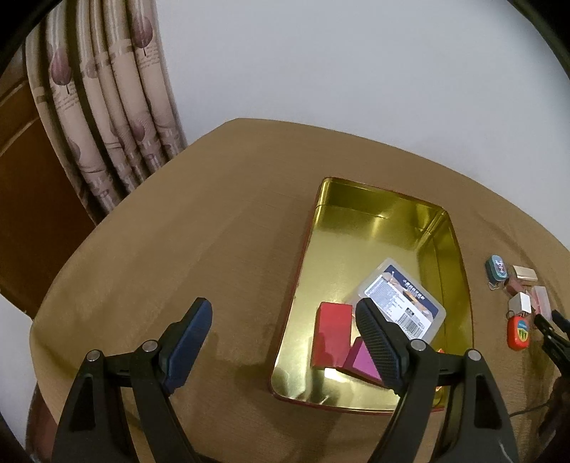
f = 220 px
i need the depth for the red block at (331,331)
About 163 mm.

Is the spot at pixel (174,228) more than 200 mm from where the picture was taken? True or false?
True.

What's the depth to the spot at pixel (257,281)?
About 211 mm.

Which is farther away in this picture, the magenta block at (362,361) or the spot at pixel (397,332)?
The magenta block at (362,361).

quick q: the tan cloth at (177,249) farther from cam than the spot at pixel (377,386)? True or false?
True.

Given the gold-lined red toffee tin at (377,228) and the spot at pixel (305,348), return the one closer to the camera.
The spot at pixel (305,348).

